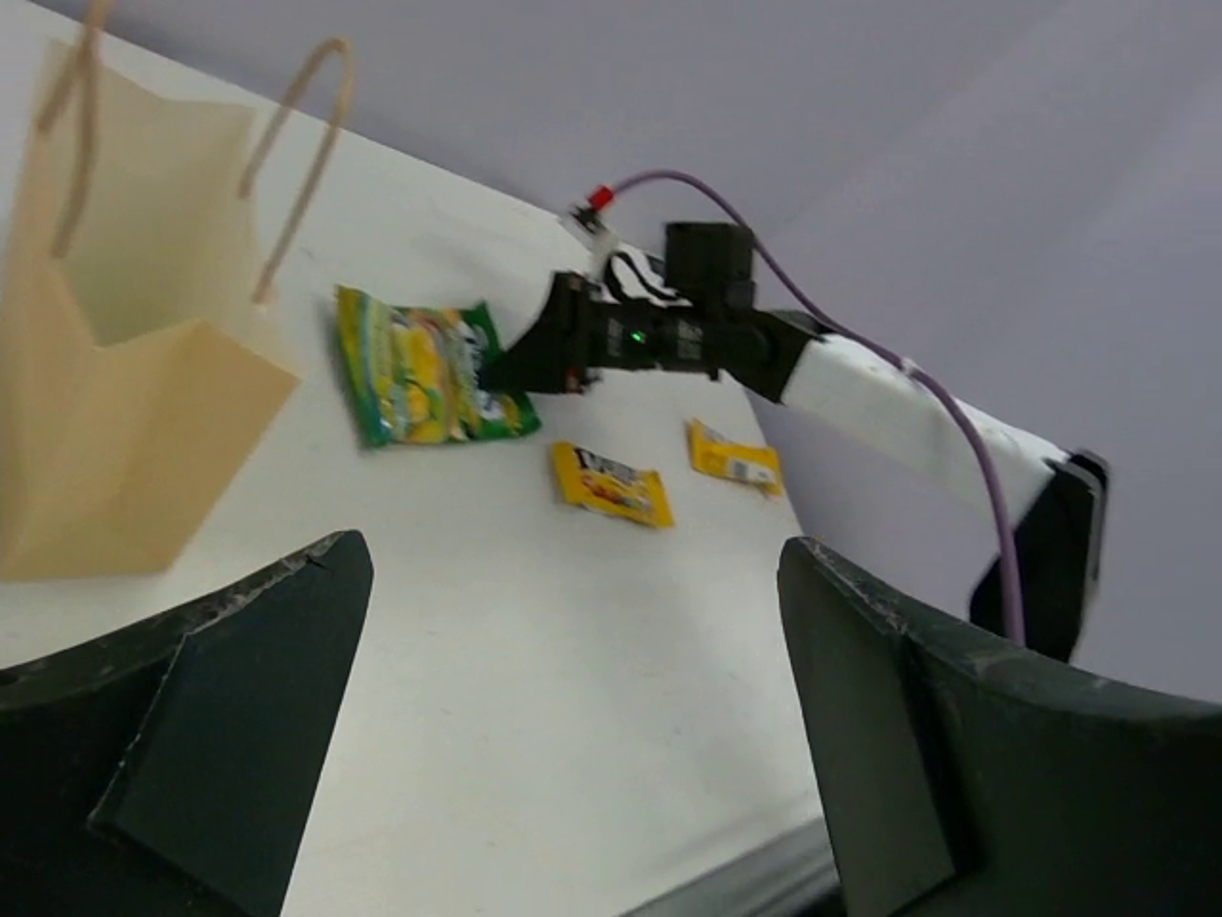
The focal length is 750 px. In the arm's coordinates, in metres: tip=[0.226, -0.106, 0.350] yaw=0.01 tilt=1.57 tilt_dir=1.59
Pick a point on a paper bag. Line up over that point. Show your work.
Paper bag: pixel (146, 363)
Where the gripper would land: (90, 844)
Offset right in the picture: about -0.079 m (as if seen from straight overhead; perspective puts the point's pixel right of the landing spot)
Offset up in the picture: about 0.114 m
Picture right, in the arm's axes = (cos(yaw), sin(yaw)) = (cos(0.01), sin(0.01)) = (1.000, 0.010)
Picture up, in the arm's axes = (-sin(yaw), cos(yaw)) = (-0.010, 1.000)
Move = offset right * picture right + offset up * picture up = -0.079 * (1.000, 0.010) + 0.114 * (-0.010, 1.000) = (-0.080, 0.113) m
Goal = tip + move = (0.226, -0.106) + (-0.080, 0.113) = (0.146, 0.007) m
Distance to move = sqrt((-0.080)^2 + 0.113^2) = 0.138 m
Lined up before the move (within 0.02 m)? 0.138 >= 0.02, so no
